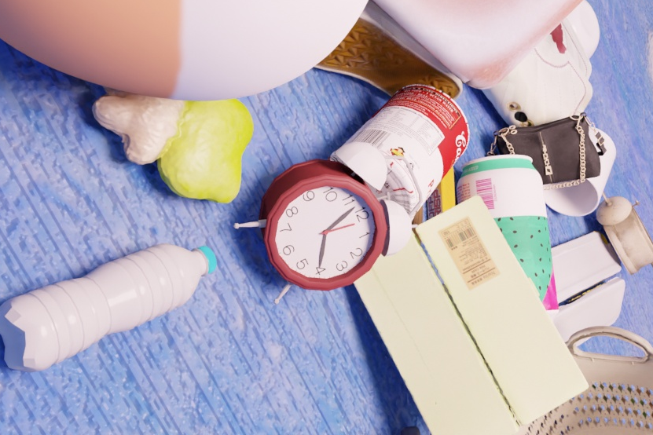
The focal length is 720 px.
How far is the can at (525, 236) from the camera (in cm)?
72.9
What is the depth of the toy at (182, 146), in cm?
50.3
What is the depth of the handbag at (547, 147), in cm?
80.1
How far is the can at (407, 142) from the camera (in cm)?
63.7
